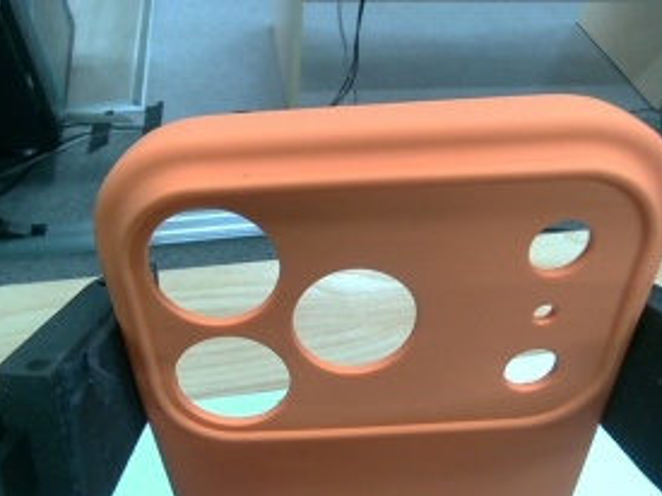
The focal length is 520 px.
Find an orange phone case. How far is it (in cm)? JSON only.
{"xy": [405, 473], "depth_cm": 9.1}
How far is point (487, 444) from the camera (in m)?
0.088
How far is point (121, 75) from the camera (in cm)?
168.0
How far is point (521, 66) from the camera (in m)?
1.737
